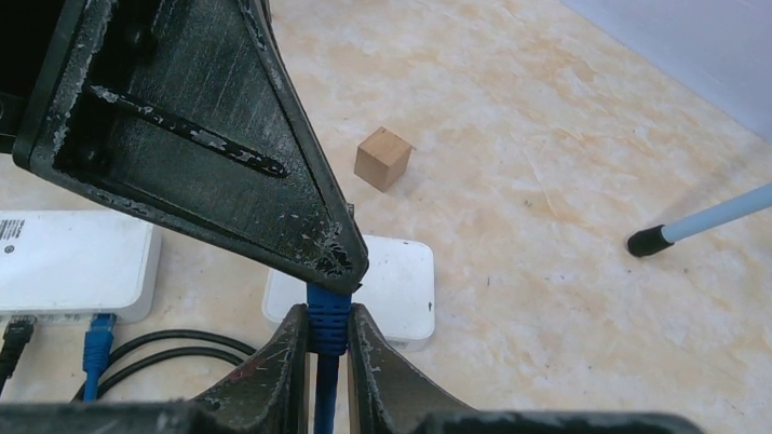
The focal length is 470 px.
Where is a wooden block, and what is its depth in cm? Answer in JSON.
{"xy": [383, 151], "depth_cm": 34.0}
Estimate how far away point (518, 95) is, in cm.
43.7
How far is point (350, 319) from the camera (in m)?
0.133
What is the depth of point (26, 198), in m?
0.324
